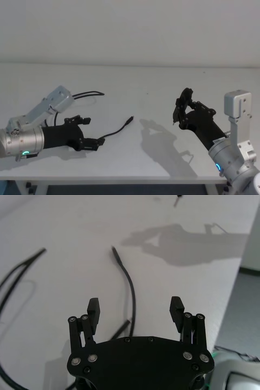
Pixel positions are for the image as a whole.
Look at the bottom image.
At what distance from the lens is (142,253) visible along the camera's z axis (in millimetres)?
284

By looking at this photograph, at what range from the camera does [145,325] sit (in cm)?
21.3

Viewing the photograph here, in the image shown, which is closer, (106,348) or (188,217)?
(106,348)

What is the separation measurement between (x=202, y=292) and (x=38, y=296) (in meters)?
0.250

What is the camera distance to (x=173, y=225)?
319 mm

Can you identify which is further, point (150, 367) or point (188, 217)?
point (188, 217)

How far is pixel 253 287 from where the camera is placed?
1.183 meters

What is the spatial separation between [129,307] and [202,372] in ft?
0.477

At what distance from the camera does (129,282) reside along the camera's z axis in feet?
0.827

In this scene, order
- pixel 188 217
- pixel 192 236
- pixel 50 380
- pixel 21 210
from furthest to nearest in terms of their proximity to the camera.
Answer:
pixel 21 210, pixel 188 217, pixel 192 236, pixel 50 380

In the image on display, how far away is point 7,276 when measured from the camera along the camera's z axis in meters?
0.276

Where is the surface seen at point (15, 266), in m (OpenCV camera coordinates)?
(-0.209, -0.051, 0.288)

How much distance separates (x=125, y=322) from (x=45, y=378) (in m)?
0.116

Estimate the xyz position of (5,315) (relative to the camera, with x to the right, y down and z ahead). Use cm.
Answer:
(-18.6, 3.2, 23.5)

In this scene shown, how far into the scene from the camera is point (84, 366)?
0.096 m

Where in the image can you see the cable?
(131, 288)

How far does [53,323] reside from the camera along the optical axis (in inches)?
8.79

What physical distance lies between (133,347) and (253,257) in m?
1.395
